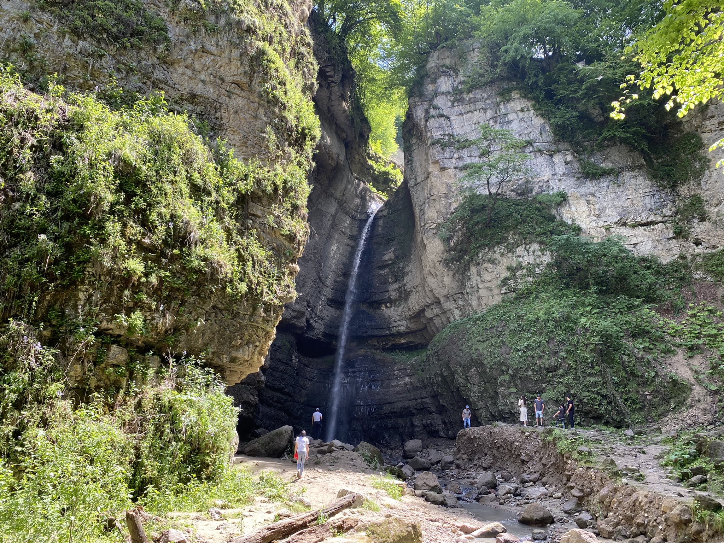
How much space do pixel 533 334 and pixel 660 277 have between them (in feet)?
17.4

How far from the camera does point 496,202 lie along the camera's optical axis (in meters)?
21.2

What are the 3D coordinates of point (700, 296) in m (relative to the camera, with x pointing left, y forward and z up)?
(-12.12, 16.03, -0.88)

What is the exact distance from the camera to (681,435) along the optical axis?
1098 cm

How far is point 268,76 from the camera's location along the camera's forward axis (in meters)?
12.7

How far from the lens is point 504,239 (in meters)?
20.1

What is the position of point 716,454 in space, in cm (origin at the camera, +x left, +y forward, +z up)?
(-682, 860, -351)

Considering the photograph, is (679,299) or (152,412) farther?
(679,299)

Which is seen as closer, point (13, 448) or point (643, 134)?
point (13, 448)

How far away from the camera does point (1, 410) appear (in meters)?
6.54

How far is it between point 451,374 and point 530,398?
12.4 feet

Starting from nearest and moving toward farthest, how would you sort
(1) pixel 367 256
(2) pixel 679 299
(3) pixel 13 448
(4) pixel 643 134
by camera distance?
(3) pixel 13 448
(2) pixel 679 299
(4) pixel 643 134
(1) pixel 367 256

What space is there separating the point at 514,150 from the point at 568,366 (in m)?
9.99

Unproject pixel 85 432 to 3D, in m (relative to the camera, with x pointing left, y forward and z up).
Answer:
(4.14, 6.68, -2.41)

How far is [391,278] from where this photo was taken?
80.7 ft

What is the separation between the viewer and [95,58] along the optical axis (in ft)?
33.7

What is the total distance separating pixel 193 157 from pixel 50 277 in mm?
4142

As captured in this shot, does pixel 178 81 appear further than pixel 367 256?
No

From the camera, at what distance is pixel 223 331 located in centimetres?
1067

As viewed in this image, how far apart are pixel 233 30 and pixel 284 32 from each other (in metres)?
2.27

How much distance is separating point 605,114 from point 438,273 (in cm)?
1071

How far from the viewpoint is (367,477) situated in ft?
37.6

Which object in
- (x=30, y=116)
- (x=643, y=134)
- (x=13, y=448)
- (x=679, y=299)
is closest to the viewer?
(x=13, y=448)
